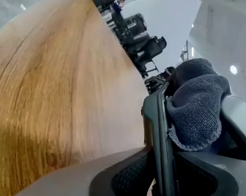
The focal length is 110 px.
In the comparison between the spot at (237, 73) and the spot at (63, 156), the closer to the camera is the spot at (63, 156).
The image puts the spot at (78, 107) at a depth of 0.2 m.
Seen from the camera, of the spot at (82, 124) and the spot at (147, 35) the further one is the spot at (147, 35).
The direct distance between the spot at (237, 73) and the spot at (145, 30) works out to 5.3 m.
